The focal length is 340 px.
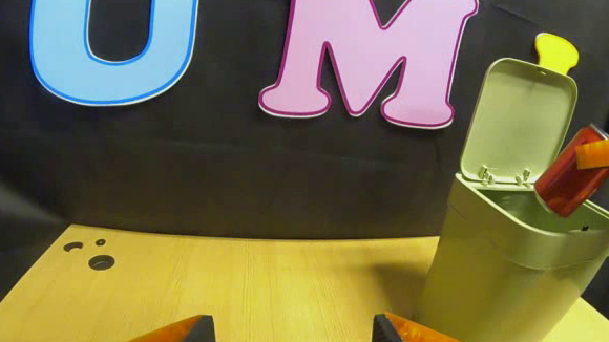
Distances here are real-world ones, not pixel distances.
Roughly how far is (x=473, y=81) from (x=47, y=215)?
877 mm

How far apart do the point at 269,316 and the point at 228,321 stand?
6.4cm

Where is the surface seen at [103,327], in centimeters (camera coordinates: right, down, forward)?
(-28.7, 25.6, 37.1)

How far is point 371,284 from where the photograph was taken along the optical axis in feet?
1.88

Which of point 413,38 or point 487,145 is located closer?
point 487,145

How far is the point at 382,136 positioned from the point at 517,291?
1.180ft

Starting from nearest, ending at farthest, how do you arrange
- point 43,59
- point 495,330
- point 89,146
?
point 495,330, point 43,59, point 89,146

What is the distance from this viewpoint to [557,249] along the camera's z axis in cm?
26.2

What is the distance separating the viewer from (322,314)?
1.597 feet

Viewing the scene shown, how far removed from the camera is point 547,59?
53.0cm

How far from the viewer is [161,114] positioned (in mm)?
477

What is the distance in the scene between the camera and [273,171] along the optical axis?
22.34 inches

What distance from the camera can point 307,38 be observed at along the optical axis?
46.3 cm

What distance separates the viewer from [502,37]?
0.51 meters

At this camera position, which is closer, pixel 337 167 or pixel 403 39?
pixel 403 39

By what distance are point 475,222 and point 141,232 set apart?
605 millimetres

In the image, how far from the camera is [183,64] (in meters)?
0.44

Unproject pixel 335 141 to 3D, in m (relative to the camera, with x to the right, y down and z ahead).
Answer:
(0.052, -0.056, 0.554)

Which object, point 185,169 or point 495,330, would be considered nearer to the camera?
point 495,330

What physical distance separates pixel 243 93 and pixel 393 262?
467mm

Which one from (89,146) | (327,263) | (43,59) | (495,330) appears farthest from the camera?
(327,263)

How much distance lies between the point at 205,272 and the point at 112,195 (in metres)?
0.23

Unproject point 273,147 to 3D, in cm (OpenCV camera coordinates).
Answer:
(-5.0, -4.4, 54.2)
